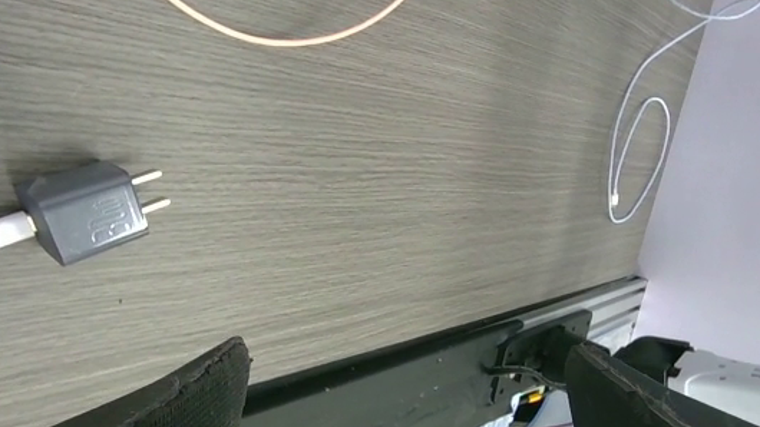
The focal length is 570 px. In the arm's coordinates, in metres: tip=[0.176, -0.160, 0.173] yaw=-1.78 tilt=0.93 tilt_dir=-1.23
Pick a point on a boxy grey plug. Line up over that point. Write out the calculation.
Boxy grey plug: pixel (83, 209)
Where the gripper would land: (145, 216)
Error right in the image ≈ -0.028 m
Error up in the image ≈ 0.013 m
Image right, in the arm's axes = (cos(yaw), sin(yaw)) = (cos(-1.78), sin(-1.78)) = (-0.208, -0.978)
Image up, in the arm's axes = (-sin(yaw), cos(yaw)) = (0.978, -0.208)
Move = error right × image right + error up × image up = -0.028 × (-0.208, -0.978) + 0.013 × (0.978, -0.208) = (0.019, 0.025) m
New position = tip + move = (0.176, -0.160) + (0.019, 0.025) = (0.195, -0.135) m
Length of the move = √(0.019² + 0.025²) = 0.031 m
Lined up to begin with (within 0.02 m)? 0.031 ≥ 0.02, so no
